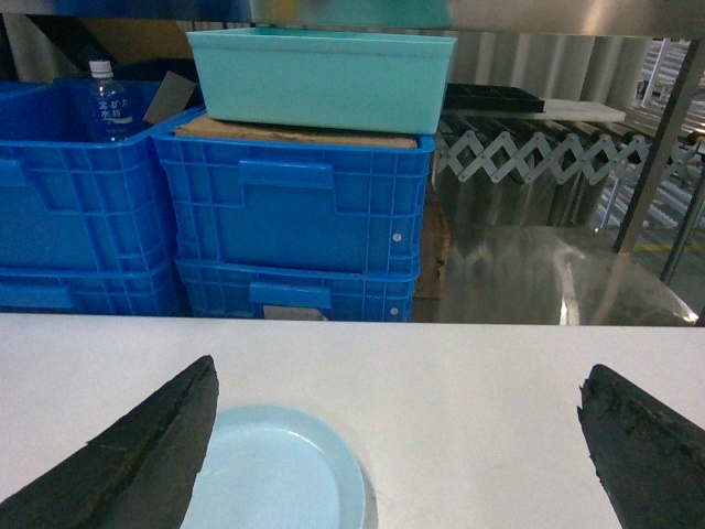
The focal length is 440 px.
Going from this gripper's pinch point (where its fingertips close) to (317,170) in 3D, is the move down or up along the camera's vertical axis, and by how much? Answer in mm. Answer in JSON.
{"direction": "up", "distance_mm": 134}

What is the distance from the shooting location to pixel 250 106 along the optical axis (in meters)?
0.547

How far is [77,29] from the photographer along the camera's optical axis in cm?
118.8

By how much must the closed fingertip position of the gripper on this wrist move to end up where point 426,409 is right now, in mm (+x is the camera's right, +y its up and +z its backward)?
(57, -108, -325)

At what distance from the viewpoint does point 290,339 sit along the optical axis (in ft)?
1.676

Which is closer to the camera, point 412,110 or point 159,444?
point 159,444

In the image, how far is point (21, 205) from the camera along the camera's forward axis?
48.5 centimetres

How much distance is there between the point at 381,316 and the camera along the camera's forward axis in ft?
1.899

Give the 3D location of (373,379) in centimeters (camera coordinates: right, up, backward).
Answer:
(1.7, -11.1, -46.1)

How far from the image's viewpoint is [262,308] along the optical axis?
0.583 m

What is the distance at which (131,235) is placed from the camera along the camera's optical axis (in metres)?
0.508

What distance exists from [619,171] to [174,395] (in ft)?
5.485

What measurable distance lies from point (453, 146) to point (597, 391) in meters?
1.353

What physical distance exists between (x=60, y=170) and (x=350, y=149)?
30.4cm

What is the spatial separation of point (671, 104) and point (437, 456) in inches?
46.63

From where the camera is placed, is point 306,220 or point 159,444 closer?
point 159,444

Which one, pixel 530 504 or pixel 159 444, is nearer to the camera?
pixel 159 444

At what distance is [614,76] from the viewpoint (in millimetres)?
1954

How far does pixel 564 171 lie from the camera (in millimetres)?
1424

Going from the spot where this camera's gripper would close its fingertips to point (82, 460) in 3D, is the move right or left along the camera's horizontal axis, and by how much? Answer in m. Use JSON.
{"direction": "left", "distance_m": 0.052}

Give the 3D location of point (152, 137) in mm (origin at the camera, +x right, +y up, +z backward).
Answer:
(-224, 150, -482)

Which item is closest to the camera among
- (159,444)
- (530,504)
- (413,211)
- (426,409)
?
(159,444)

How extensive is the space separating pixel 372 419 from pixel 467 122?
1216mm

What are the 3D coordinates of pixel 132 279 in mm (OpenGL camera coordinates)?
(-272, -7, -533)

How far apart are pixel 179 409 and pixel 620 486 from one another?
8.6cm

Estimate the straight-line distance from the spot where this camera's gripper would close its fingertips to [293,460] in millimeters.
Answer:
306

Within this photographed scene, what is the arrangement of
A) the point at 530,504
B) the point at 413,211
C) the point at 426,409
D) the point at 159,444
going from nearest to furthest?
the point at 159,444 → the point at 530,504 → the point at 426,409 → the point at 413,211
